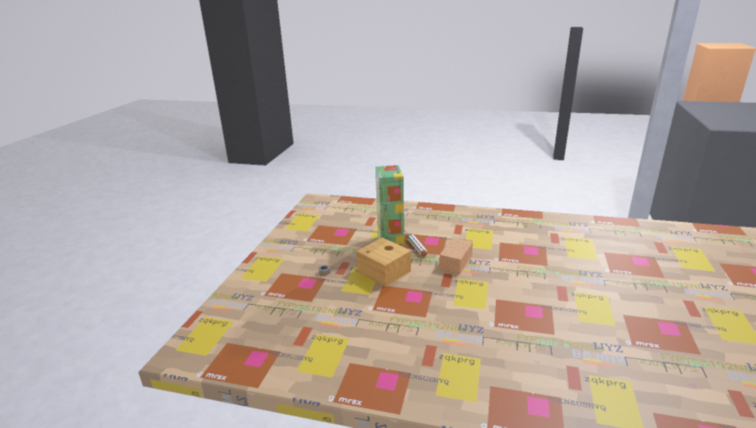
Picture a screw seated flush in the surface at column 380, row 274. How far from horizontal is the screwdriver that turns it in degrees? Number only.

0

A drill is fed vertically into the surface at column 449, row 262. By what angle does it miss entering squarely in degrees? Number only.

89

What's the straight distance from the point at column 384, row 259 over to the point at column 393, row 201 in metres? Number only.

0.119

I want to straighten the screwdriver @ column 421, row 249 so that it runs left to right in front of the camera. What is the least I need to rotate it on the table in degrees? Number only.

71

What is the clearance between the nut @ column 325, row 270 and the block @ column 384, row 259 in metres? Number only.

0.047

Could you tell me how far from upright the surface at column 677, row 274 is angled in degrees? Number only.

90

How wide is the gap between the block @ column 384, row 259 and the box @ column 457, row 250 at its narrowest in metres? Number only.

0.049

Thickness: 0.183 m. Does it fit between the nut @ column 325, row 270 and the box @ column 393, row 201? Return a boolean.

false

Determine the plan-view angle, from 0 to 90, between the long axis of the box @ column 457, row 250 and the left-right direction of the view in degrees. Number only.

62

